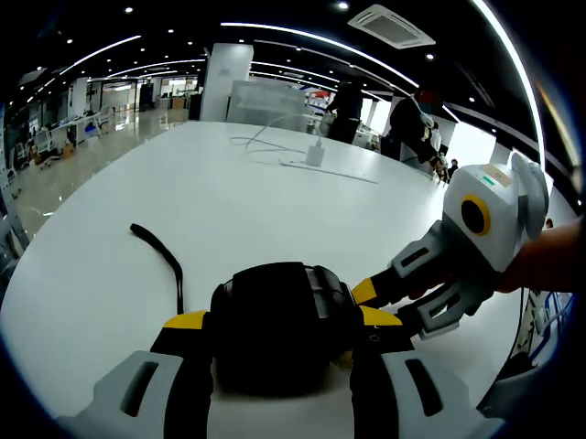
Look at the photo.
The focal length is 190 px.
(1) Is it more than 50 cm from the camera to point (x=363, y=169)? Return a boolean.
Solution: True
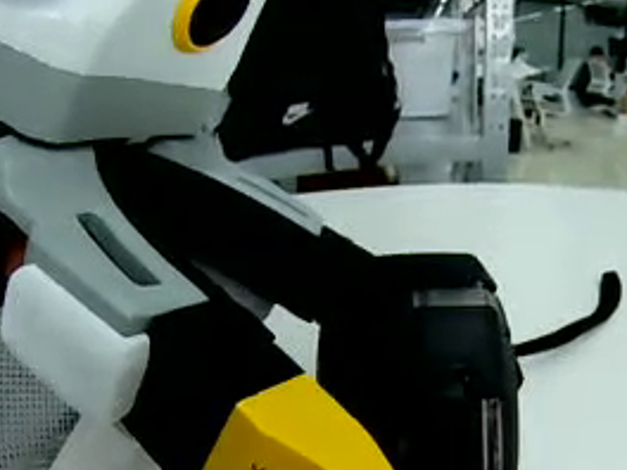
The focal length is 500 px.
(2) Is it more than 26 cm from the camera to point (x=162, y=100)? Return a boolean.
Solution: False
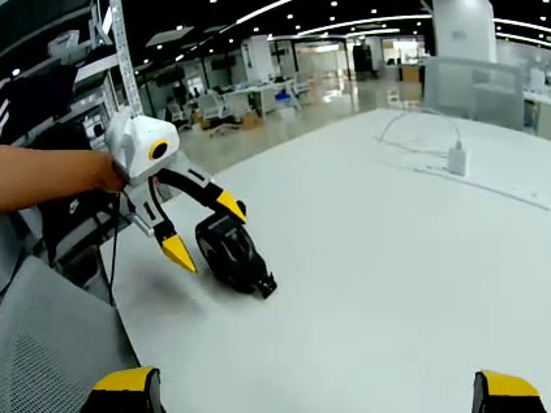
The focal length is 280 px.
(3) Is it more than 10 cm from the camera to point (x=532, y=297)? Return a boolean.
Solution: True
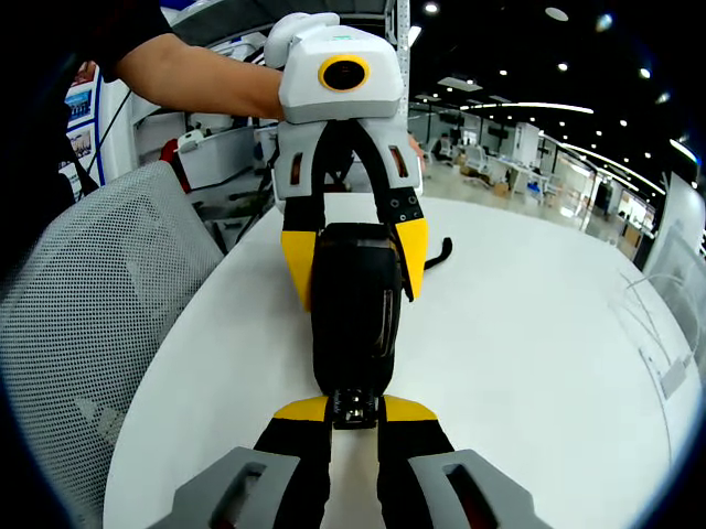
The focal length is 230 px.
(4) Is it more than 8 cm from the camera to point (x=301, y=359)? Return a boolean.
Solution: True
